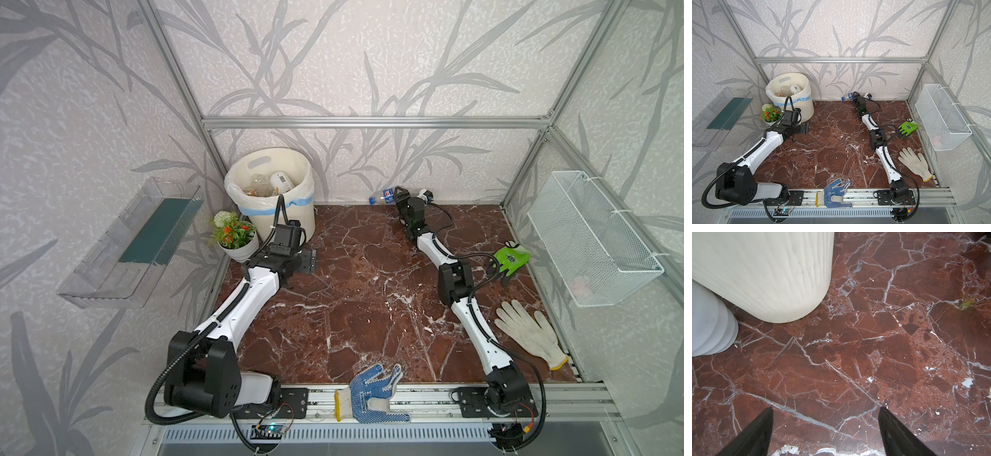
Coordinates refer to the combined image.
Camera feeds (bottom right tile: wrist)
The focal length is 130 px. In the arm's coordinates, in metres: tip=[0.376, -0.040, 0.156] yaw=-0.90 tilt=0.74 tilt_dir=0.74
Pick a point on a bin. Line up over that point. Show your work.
Bin: pixel (763, 270)
Going straight down, the gripper lands at: (829, 395)
Gap right in the image ≈ -0.063 m
Gap up in the image ≈ 0.128 m
Image right, in the arm's axes = (cos(yaw), sin(yaw)) = (cos(-0.90), sin(-0.90)) = (0.622, -0.783)
Image up, in the arm's axes = (-sin(yaw), cos(yaw)) = (0.783, 0.622)
Move = gap right * image right + gap up * image up = -0.063 * (0.622, -0.783) + 0.128 * (0.783, 0.622) = (0.061, 0.129) m
Target = tip + move = (0.376, -0.040) + (0.061, 0.129) = (0.437, 0.089) m
Distance to move = sqrt(0.061^2 + 0.129^2) = 0.143 m
Already lined up (within 0.02 m)? 0.143 >= 0.02, so no
